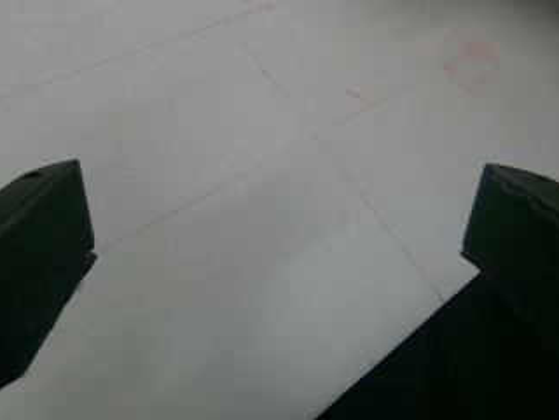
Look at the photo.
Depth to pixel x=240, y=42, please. 9 in
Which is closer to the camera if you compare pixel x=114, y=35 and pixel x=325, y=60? pixel x=114, y=35
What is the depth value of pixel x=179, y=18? 9 in
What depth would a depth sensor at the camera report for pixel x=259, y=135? 8 in
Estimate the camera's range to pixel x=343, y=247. 7 in
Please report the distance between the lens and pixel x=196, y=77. 8 in
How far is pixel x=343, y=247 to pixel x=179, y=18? 6 in
